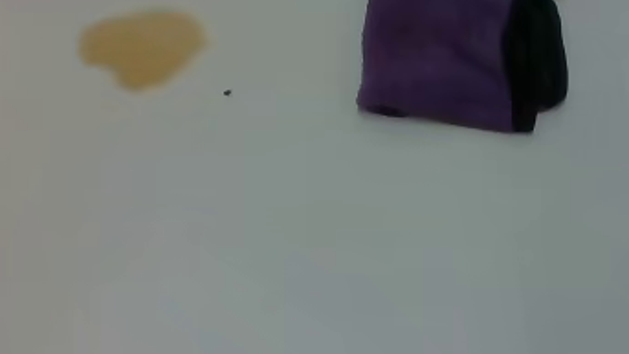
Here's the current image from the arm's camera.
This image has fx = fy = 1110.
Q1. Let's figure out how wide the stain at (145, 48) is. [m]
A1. Approximately 0.064 m.

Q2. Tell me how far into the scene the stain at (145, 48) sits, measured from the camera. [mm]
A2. Approximately 614 mm.

